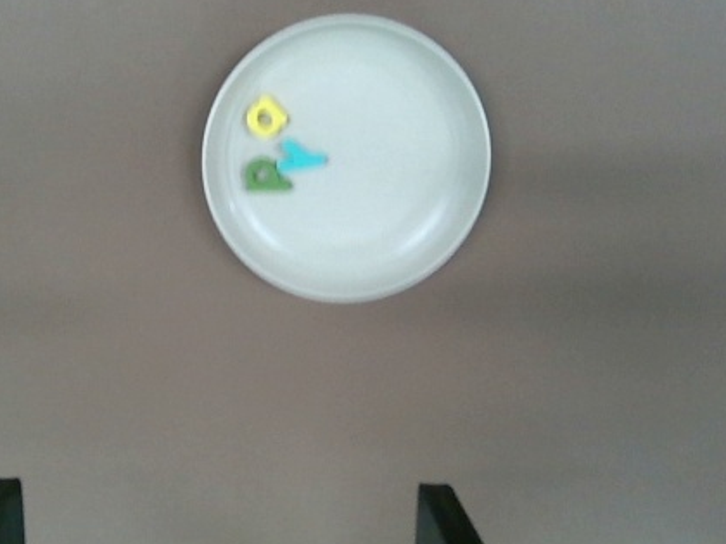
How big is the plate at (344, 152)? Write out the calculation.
Physical span ≈ 19.7 cm
Edge pixels: (203, 158), (490, 158)
Span in the image = 490 − 203 = 287 px
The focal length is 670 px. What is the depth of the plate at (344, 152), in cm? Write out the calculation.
Depth = focal length × physical span / span in the image = 670 × 19.7 / 287 = 46.0 cm
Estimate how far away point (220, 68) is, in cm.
46.8
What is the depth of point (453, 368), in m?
0.535
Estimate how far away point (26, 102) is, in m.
0.484
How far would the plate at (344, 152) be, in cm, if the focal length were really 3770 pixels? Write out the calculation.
Depth = focal length × physical span / span in the image = 3770 × 19.7 / 287 = 258.8 cm
